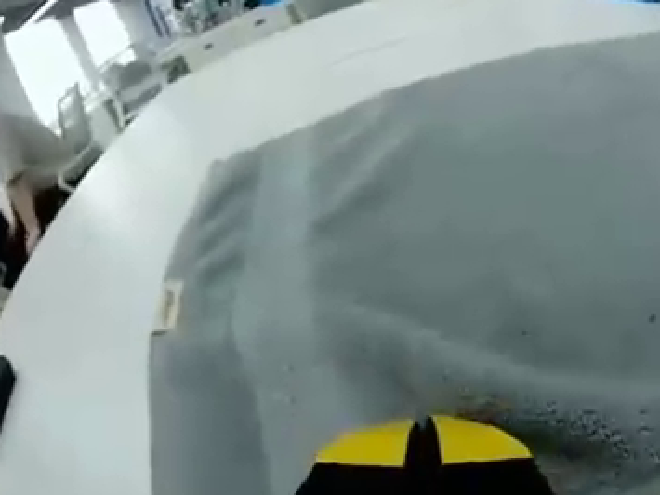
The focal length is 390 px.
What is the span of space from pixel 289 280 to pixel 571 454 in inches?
5.74

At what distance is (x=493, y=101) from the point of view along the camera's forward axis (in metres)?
0.254

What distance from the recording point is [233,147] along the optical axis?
0.368 meters

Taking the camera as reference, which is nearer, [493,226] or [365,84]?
[493,226]

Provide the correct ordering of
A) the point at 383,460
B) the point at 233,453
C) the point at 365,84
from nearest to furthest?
the point at 383,460, the point at 233,453, the point at 365,84

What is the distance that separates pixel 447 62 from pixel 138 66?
2.679m

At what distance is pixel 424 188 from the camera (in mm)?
206

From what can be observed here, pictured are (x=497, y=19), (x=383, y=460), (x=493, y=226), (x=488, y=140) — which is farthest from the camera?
(x=497, y=19)

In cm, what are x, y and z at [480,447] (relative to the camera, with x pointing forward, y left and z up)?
(8.2, -3.5, -4.9)

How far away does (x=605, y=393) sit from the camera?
0.094m

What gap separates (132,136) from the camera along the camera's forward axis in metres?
0.689

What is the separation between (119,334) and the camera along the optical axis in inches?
8.82

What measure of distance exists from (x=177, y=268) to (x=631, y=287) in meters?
0.249

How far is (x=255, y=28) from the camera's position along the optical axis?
2.356m

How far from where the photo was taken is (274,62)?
25.11 inches

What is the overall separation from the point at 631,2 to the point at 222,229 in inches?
25.85

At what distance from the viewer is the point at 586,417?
0.092 meters

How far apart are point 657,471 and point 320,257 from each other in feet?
0.555

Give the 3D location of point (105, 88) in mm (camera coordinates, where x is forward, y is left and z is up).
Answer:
(2368, 1695, 1117)

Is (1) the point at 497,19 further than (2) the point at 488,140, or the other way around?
(1) the point at 497,19

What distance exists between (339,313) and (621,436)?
4.66 inches

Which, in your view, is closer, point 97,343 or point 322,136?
point 97,343

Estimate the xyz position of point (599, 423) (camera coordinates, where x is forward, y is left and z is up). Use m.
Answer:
(0.088, -0.077, -0.053)
